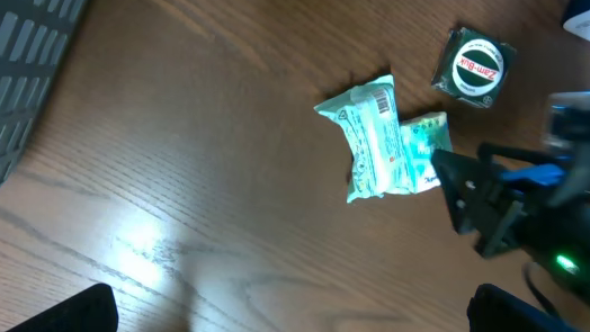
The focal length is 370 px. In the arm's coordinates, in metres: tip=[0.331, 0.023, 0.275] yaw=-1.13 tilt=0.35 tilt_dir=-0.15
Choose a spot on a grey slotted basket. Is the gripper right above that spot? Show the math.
Grey slotted basket: at (2, 17)
Where the gripper would land: (233, 164)
Error right in the picture ≈ -0.130 m
Error up in the picture ≈ 0.101 m
Picture right, in the arm's axes = (cos(yaw), sin(yaw)) = (cos(-1.13), sin(-1.13)) = (0.427, -0.904)
Picture up, in the arm's axes = (-sin(yaw), cos(yaw)) = (0.904, 0.427)
Move = error right × picture right + error up × picture up = -0.130 × (0.427, -0.904) + 0.101 × (0.904, 0.427) = (0.036, 0.161) m
Goal = tip + move = (0.331, 0.023) + (0.036, 0.161) = (0.367, 0.184) m
Distance to move = √(0.036² + 0.161²) = 0.165 m
Lined up (within 0.02 m)? 0.165 ≥ 0.02, so no
